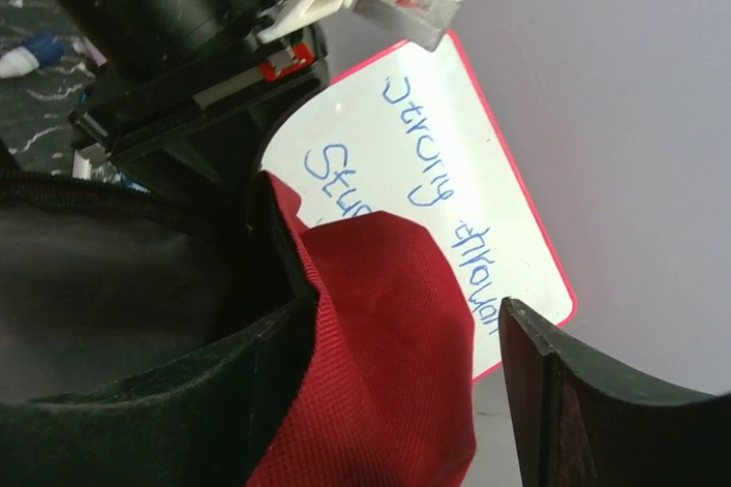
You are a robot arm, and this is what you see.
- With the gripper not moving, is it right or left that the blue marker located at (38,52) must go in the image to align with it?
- Right
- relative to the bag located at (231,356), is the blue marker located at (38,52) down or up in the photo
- Up
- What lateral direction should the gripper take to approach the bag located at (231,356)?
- Left
